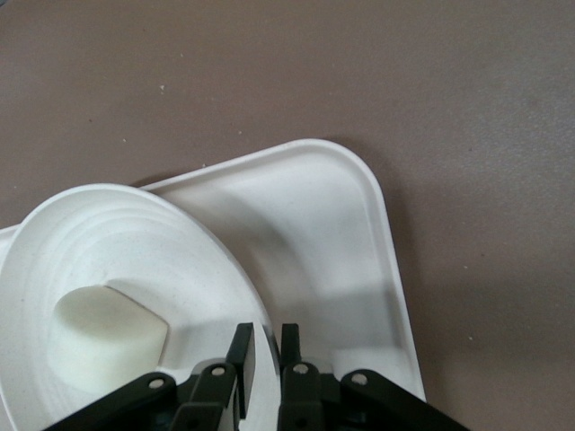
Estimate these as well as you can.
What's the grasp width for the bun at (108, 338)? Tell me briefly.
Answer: Maybe 5.9 cm.
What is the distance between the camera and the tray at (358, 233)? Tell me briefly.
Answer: About 16.1 cm from the camera.
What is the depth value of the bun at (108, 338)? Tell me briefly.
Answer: It's 17.5 cm away.
